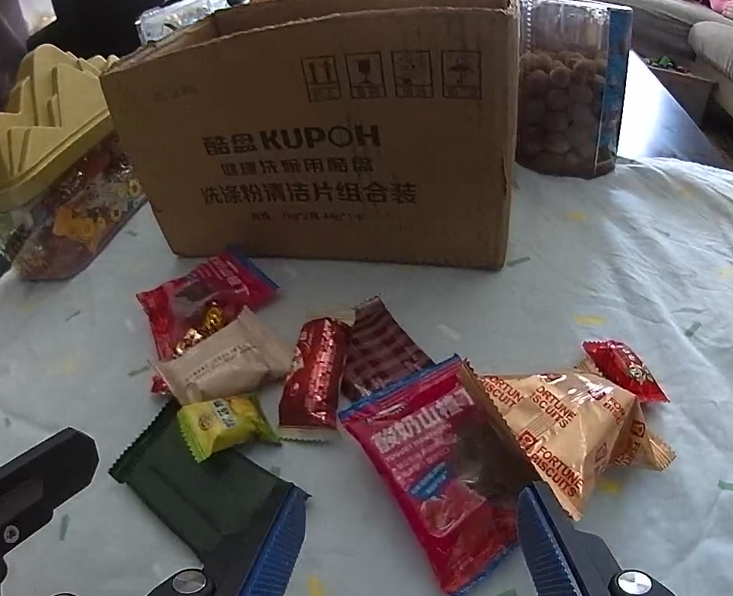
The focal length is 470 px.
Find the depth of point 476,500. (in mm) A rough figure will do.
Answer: 153 mm
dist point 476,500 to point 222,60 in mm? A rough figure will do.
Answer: 229 mm
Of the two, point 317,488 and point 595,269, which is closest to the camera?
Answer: point 317,488
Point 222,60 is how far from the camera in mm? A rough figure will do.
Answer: 205 mm
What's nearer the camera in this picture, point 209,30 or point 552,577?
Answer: point 552,577
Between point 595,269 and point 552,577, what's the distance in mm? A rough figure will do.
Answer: 217 mm
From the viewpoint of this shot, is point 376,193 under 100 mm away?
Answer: no
